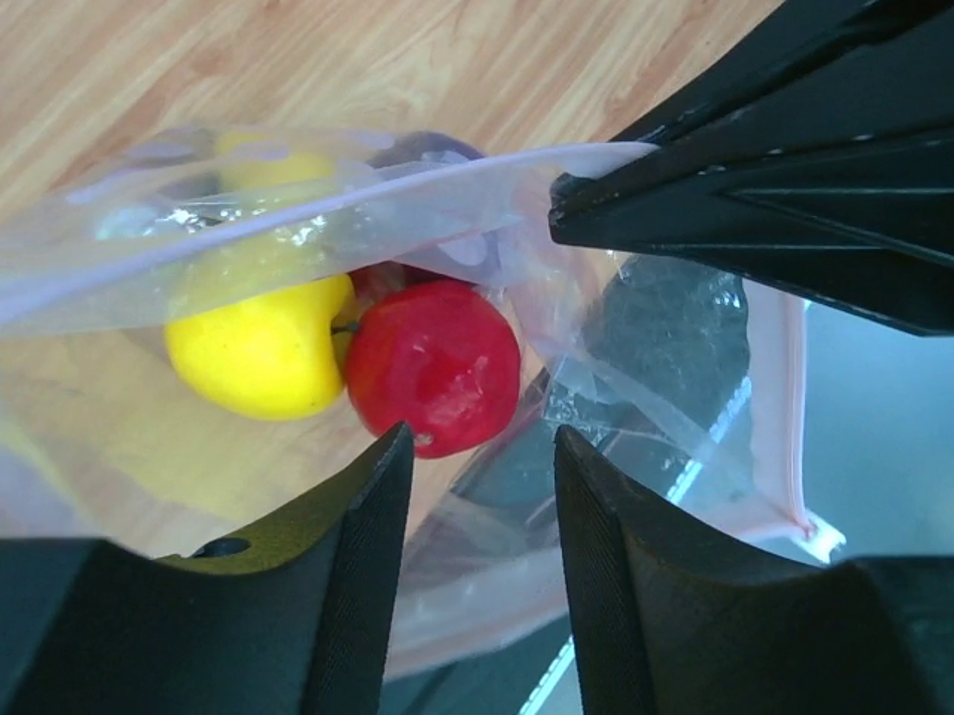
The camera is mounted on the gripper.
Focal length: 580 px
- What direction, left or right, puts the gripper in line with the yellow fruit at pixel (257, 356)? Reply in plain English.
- The yellow fruit at pixel (257, 356) is positioned to the gripper's left.
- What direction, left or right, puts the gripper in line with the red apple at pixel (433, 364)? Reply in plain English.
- The red apple at pixel (433, 364) is positioned to the gripper's left.
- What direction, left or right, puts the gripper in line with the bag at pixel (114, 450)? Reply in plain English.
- The bag is positioned to the gripper's left.
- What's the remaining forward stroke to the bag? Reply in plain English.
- The remaining forward travel before the fingers are even with the bag is 82 millimetres.
